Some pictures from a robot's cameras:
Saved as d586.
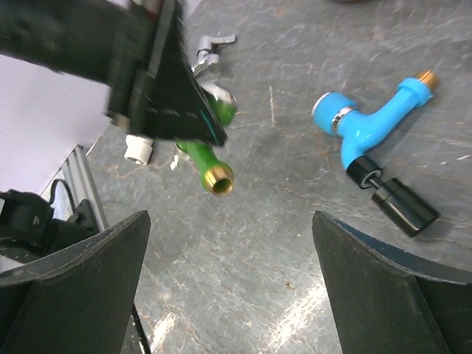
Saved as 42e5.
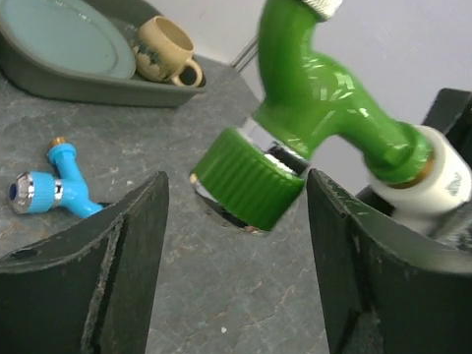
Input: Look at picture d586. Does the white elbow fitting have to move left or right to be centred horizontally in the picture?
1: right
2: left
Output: 1
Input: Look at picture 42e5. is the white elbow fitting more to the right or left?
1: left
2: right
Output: 2
